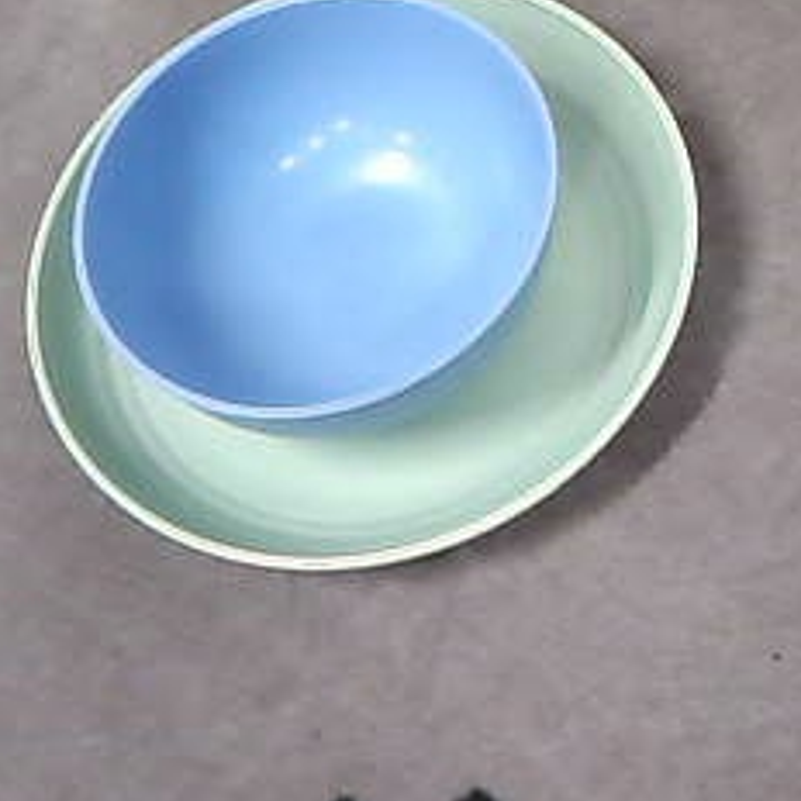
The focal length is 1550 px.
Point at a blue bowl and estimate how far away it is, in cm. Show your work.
Pixel: (319, 188)
Endpoints: (150, 368), (487, 31)
Span in the image = √((487 − 150)² + (368 − 31)²) = 477 px
Actual span ≈ 13.1 cm
Distance from the camera = focal length × actual span / span in the image = 1550 × 13.1 / 477 = 42.6 cm
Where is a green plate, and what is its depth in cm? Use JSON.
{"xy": [402, 488], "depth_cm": 43.3}
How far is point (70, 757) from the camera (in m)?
0.434
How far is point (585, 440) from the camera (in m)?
0.427
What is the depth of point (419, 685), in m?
0.421
